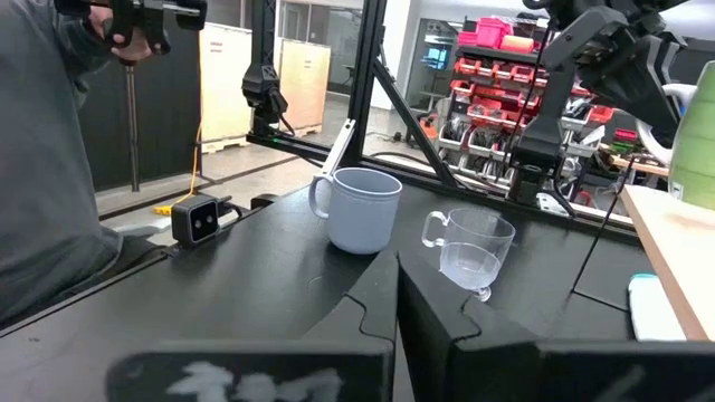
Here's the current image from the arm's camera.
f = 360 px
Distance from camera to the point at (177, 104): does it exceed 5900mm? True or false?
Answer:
False
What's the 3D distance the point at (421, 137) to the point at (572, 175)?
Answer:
Approx. 1772mm
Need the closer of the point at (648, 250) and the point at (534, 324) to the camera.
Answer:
The point at (648, 250)
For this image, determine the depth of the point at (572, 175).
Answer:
Approx. 2103mm
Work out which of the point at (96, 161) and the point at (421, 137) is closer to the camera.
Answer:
The point at (421, 137)
